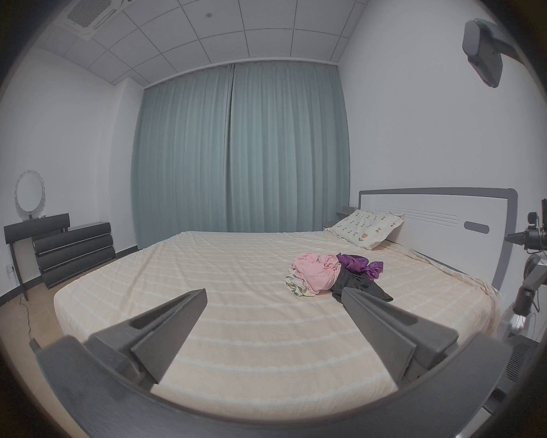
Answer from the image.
depth reading for the spot at pixel [275, 187] - 6 feet
farther from lens, the spot at pixel [389, 270] or the spot at pixel [144, 152] - the spot at pixel [144, 152]
distance camera to the spot at pixel [392, 156] - 3 feet
depth difference (the spot at pixel [310, 83] farther than the spot at pixel [257, 255]) - 2 feet
the spot at pixel [257, 255] / the spot at pixel [341, 88] distance - 8 feet
depth at the spot at pixel [341, 88] - 5 feet
